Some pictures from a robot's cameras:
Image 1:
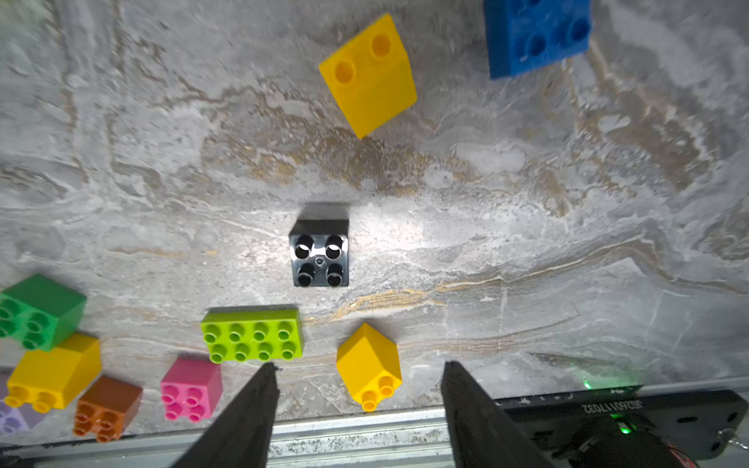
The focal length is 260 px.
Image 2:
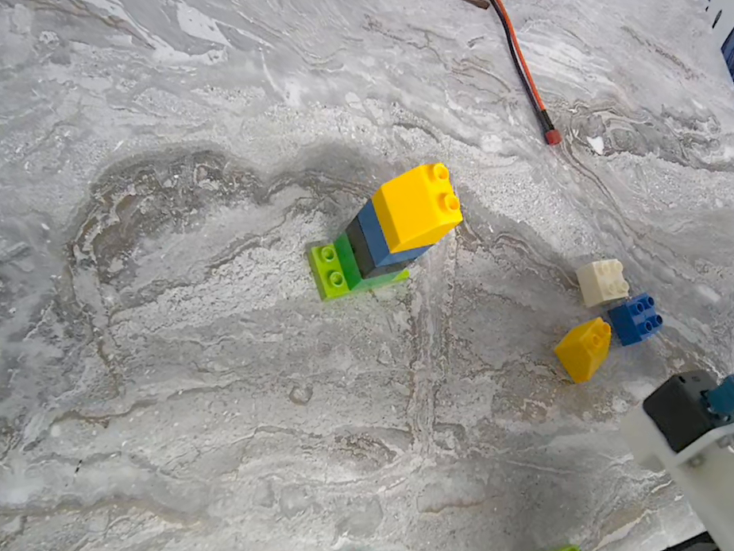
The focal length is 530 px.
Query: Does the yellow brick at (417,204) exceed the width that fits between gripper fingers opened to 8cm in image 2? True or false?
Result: False.
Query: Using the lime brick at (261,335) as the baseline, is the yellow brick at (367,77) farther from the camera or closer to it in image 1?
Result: Closer.
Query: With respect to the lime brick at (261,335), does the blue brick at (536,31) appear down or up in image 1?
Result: Up.
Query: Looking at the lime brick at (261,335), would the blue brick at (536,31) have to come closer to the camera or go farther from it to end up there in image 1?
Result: Farther.
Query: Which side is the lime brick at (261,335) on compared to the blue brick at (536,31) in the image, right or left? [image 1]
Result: Left.
